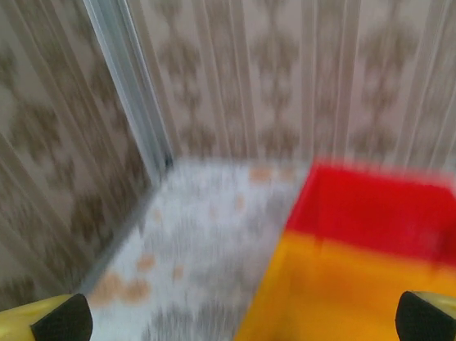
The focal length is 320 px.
Which side edge of the image is the yellow-orange bin @ (357, 314) close to, left or right?

right

Would the part of the red bin @ (382, 208) be in the half of this photo touching the neighbouring image if the neighbour went on the left?

no

Hooking the red bin @ (382, 208) and towing it leftward across the picture would take it which way, away from the centre or toward the centre?

toward the centre

